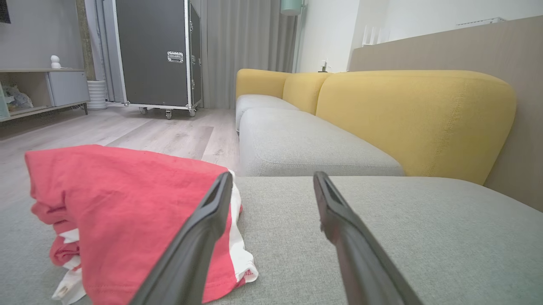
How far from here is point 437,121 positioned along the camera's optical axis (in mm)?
686

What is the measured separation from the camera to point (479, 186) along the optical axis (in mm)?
556

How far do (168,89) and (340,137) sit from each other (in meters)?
2.134

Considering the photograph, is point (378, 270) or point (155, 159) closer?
point (378, 270)

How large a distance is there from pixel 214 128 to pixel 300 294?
2.180 metres

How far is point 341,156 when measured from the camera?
70.9cm

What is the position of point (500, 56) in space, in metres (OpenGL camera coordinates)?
(0.884, 0.414, -0.750)

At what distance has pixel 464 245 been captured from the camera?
28.2cm

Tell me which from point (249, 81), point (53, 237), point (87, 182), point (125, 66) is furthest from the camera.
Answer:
point (249, 81)

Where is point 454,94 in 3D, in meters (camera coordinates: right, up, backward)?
(0.588, 0.220, -0.649)

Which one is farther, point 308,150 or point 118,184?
point 308,150

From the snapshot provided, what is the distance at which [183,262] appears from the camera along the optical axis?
0.062 metres

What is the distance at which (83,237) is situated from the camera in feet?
0.532

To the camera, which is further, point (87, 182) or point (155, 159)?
point (155, 159)

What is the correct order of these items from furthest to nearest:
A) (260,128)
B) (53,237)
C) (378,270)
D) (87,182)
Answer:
(260,128) → (53,237) → (87,182) → (378,270)

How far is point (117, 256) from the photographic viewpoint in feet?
0.565

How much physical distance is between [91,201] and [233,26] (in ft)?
12.025

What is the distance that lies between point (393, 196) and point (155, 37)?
8.516 feet

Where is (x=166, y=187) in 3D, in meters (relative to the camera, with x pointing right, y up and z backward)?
(-0.117, -0.028, -0.228)

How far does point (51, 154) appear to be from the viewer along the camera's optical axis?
0.194m

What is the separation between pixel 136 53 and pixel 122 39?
6.85 inches

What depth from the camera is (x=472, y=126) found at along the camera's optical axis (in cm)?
64.9

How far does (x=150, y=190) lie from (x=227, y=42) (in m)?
3.578
